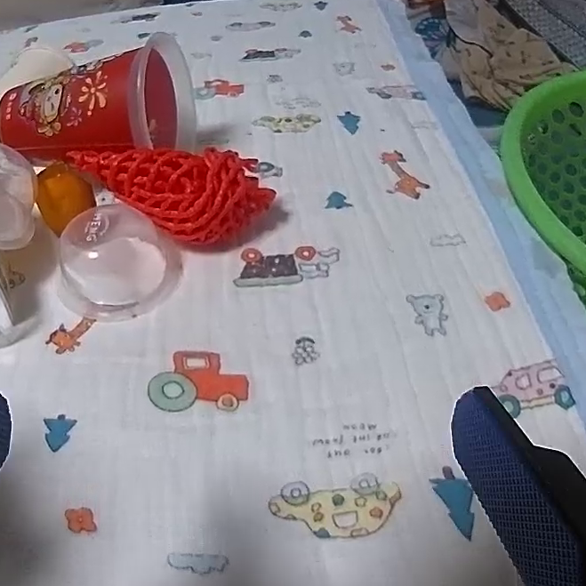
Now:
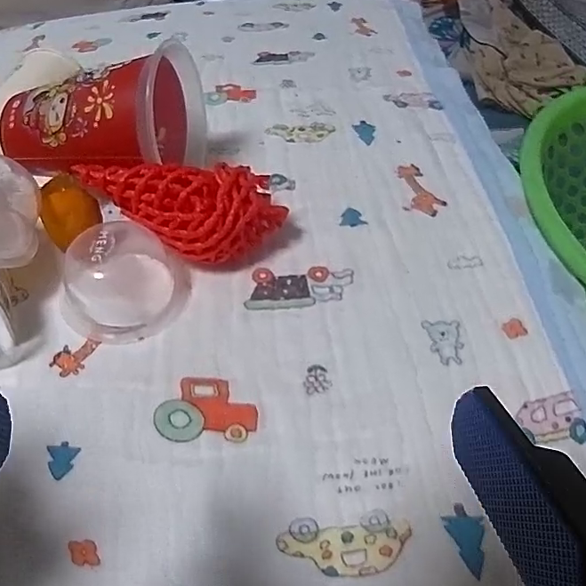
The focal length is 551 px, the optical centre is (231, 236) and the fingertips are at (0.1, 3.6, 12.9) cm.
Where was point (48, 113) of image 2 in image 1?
[43, 104]
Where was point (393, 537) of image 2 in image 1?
[383, 499]
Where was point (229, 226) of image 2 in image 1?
[218, 206]
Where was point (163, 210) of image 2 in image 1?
[154, 192]
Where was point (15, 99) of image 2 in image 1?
[11, 92]
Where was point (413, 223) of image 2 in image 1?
[396, 205]
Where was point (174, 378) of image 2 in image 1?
[167, 352]
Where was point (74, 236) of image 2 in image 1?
[69, 219]
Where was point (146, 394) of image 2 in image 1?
[140, 367]
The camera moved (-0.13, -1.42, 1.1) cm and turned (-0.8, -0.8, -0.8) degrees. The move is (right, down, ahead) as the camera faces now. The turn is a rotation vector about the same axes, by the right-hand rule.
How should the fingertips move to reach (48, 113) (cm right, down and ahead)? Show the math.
In image 1: (43, 104)
Lens distortion: too large to triangulate
Depth ≈ 30.2 cm
Right of the camera ≈ -10.6 cm
Down from the camera ≈ -7.2 cm
Offset = (right, down, depth) − fingertips = (-10.6, -7.2, 30.2) − (0.1, 3.6, 12.9) = (-10.7, -10.8, 17.3) cm
If I closed now, would that point be between the fingertips? no
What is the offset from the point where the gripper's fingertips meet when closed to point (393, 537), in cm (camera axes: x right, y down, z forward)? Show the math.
In image 1: (383, 499)
Lens distortion: too large to triangulate
Depth ≈ 18.2 cm
Right of the camera ≈ 6.2 cm
Down from the camera ≈ 11.6 cm
Offset = (right, down, depth) − fingertips = (6.2, 11.6, 18.2) − (0.1, 3.6, 12.9) = (6.1, 8.0, 5.3) cm
If I closed now, would that point be between the fingertips? no
